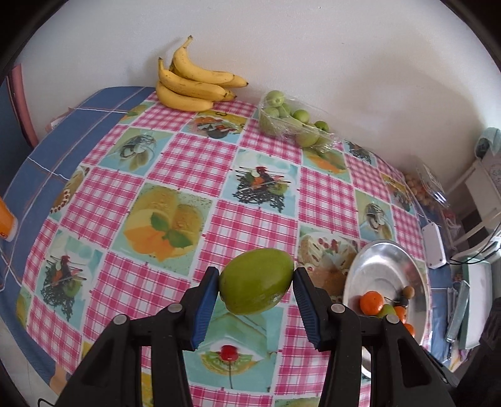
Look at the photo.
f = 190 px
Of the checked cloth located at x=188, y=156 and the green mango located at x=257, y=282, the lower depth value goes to the green mango.
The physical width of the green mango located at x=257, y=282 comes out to 4.3 cm.
